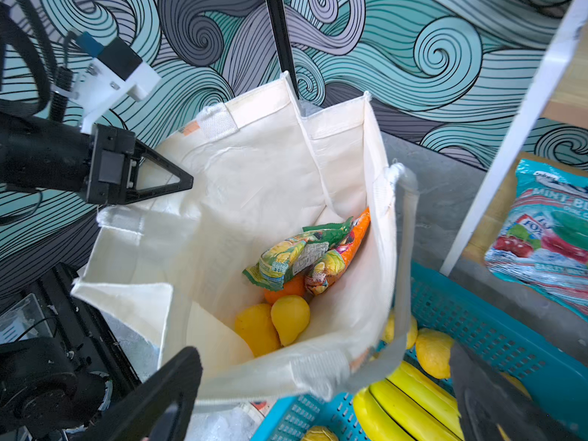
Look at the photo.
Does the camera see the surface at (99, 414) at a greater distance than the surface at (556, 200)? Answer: yes
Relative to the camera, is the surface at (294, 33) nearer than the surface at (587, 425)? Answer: no
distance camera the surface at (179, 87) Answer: 61.4 centimeters
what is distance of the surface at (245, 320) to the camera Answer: 37.4 centimeters
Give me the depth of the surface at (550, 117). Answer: 14.3 centimeters
